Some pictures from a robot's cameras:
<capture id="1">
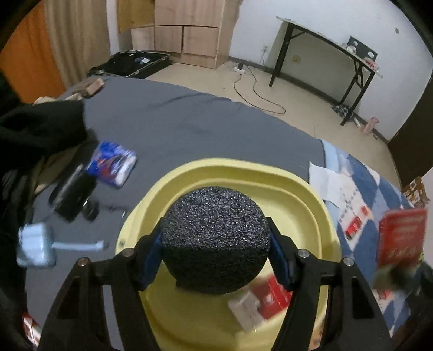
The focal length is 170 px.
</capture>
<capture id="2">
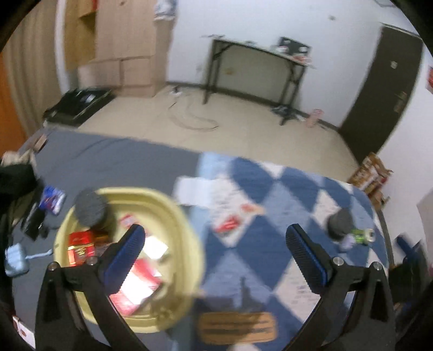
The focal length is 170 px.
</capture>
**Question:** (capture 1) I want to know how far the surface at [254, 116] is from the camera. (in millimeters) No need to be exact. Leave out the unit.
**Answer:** 304

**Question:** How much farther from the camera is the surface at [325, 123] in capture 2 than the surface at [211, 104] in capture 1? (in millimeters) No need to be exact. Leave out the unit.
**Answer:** 1432

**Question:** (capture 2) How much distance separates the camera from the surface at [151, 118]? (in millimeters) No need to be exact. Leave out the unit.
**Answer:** 1227

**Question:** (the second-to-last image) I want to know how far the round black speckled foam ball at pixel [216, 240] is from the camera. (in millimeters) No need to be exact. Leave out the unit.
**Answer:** 88

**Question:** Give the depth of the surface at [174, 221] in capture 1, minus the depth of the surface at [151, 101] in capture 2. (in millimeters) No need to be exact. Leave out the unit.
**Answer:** -1306

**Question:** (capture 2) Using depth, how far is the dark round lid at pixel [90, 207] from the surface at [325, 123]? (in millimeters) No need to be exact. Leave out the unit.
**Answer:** 2357

